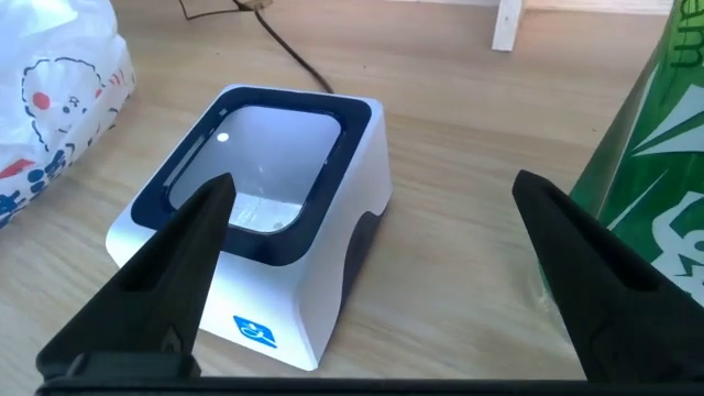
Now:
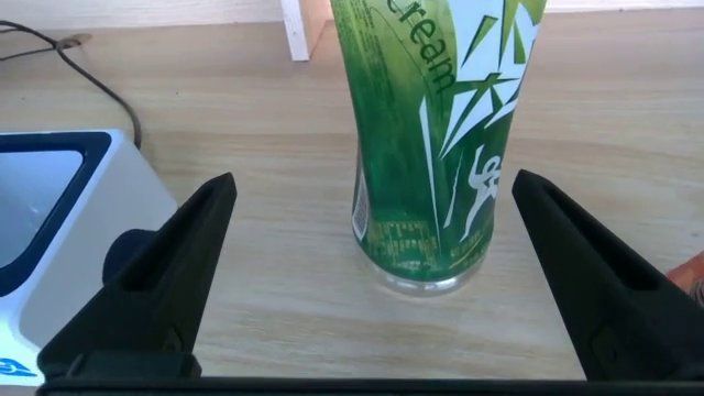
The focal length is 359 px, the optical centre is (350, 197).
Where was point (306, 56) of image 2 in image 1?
[509, 46]
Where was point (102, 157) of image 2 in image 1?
[365, 127]
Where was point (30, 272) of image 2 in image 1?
[308, 242]
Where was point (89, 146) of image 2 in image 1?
[347, 114]
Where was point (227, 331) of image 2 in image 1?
[456, 347]
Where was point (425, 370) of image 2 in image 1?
out of view
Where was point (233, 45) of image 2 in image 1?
[418, 25]
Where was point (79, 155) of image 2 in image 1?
[335, 121]
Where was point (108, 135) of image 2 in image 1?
[366, 105]
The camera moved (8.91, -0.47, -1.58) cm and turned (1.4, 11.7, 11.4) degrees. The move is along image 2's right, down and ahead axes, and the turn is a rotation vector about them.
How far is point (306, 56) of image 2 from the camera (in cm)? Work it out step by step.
In image 1: (509, 46)
Lens distortion: small
With the camera's turn undone = (509, 46) rotated by (-1.4, -11.7, -11.4) degrees = (398, 45)
Disparity in x = 398 - 306 = 92 px
Pixels from centre = 398 - 350 = 48 px
Depth = (focal length * move right - pixels from centre * move ahead) / disparity = (359 * 8.91 - 48 * (-1.58)) / 92 = (3198.69 - (-75.84)) / 92 = 3274.53 / 92 = 35.6 cm
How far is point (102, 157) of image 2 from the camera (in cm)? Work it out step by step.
In image 1: (365, 127)
Lens distortion: small
With the camera's turn undone = (365, 127) rotated by (-1.4, -11.7, -11.4) degrees = (278, 141)
Disparity in x = 278 - 102 = 176 px
Pixels from centre = 278 - 350 = -72 px
Depth = (focal length * move right - pixels from centre * move ahead) / disparity = (359 * 8.91 - (-72) * (-1.58)) / 176 = (3198.69 - 113.76) / 176 = 3084.93 / 176 = 17.5 cm
